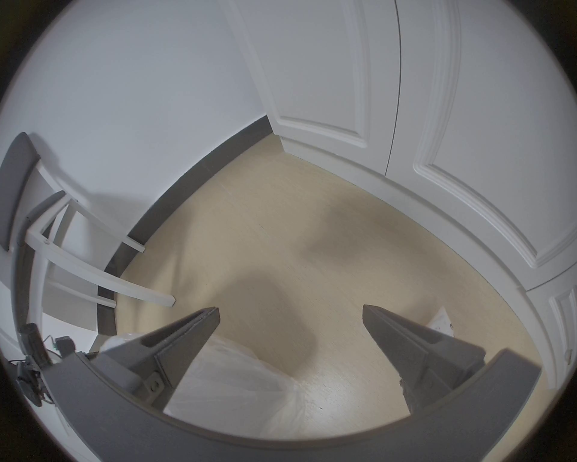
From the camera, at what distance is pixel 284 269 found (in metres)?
0.345

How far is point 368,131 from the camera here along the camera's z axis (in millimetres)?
236

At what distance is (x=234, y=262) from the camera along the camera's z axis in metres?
0.387

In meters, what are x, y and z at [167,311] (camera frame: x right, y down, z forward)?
(-0.360, 0.235, 0.358)

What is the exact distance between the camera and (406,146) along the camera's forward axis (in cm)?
19.7

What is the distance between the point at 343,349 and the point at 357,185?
38.9 cm

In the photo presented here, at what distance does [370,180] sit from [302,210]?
19.0 cm

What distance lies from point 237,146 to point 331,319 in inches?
29.16

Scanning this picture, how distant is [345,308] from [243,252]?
273 mm

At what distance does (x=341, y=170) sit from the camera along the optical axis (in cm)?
40.5

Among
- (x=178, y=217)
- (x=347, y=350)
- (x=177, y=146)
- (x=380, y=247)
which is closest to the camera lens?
(x=347, y=350)

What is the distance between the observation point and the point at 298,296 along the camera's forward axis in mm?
308

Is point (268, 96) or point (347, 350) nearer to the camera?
point (347, 350)

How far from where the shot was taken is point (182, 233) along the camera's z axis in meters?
0.508

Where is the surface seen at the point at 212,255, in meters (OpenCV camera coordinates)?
(-0.220, 0.066, 0.419)

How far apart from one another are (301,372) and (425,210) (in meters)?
0.407

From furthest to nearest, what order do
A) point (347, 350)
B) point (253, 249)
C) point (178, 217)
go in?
1. point (178, 217)
2. point (253, 249)
3. point (347, 350)

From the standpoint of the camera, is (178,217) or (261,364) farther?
(178,217)

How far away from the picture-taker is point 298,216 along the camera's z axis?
0.404 meters

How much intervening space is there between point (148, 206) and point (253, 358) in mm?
679

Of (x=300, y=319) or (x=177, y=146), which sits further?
(x=177, y=146)

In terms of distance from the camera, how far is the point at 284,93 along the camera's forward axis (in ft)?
1.006

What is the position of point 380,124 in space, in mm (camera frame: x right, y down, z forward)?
(156, -182, 205)
